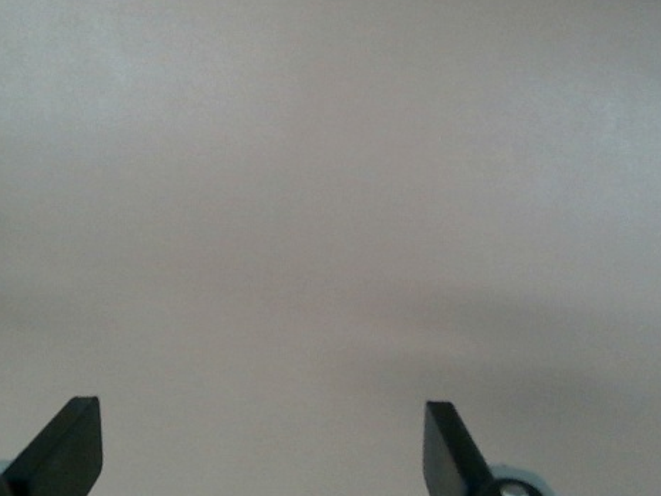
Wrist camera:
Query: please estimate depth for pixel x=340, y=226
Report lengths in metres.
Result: 0.528 metres.
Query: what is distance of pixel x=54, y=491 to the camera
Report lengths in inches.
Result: 4.8 inches.
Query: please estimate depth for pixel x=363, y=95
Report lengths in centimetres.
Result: 50.8 centimetres.
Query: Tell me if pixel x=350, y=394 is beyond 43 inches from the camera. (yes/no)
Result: No.
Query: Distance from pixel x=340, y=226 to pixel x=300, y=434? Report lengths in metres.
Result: 0.214 metres.
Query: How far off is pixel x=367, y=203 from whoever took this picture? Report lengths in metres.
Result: 0.525 metres.
